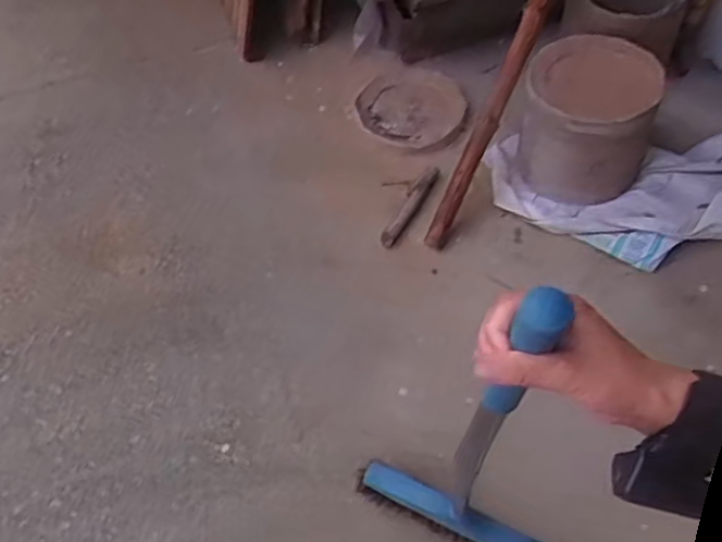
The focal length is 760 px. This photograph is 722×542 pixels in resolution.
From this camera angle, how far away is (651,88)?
1.51 metres

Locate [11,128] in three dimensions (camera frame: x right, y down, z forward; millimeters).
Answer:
(-851, -345, 1843)

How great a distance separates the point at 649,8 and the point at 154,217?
114.8 cm

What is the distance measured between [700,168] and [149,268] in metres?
1.19

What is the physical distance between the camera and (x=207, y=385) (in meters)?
1.51

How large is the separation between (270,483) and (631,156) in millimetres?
935

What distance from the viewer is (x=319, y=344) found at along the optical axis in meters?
1.53

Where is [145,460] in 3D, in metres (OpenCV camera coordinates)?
(-0.409, 0.359, 1.435)

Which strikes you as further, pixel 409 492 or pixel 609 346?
pixel 409 492

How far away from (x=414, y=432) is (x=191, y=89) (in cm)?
102.7

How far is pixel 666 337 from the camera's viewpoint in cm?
142.6

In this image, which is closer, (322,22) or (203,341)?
(203,341)

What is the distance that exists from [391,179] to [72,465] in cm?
88.2

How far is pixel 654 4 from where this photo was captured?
153.3 centimetres

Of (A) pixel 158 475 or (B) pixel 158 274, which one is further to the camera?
(B) pixel 158 274

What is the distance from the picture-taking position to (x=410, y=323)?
60.33 inches

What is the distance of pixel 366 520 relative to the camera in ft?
4.42

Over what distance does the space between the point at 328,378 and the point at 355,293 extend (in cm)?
18.6

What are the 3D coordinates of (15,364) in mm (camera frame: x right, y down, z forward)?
(-710, 191, 1557)

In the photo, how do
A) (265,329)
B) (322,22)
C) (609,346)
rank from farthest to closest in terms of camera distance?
(322,22)
(265,329)
(609,346)

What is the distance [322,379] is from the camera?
4.911 feet

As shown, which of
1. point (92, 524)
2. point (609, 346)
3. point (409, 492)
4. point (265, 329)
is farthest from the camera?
point (265, 329)

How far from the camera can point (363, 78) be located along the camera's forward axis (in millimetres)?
1802
